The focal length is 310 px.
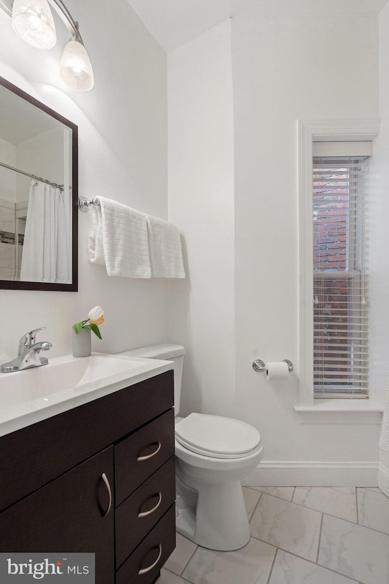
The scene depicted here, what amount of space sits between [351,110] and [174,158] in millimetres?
1069

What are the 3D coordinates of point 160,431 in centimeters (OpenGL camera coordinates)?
(-11, -47, -106)

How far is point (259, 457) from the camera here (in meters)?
1.32

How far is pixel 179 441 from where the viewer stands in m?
1.39

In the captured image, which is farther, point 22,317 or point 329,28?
point 329,28

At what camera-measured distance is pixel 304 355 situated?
1806mm

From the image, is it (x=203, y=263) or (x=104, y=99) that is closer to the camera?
(x=104, y=99)

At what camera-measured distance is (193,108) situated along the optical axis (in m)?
1.97

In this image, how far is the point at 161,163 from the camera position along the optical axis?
198 cm

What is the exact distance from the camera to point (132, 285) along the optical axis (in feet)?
5.59

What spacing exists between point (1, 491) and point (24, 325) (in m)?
0.65

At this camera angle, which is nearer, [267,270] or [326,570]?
[326,570]

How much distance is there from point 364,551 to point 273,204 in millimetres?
1694

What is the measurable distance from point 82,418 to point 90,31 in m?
1.66

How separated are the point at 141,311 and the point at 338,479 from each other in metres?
1.47

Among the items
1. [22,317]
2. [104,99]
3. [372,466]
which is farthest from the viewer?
[372,466]

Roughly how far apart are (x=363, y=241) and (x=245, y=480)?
1582 mm

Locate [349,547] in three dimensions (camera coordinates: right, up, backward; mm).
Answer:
(662, -1089, -1341)

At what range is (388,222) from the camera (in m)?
1.71

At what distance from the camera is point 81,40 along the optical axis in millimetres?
1206

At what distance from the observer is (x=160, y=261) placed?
5.67 ft

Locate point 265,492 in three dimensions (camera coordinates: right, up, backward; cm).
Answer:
(40, -111, -175)

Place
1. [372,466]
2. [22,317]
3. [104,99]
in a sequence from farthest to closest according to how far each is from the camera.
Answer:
[372,466] > [104,99] > [22,317]
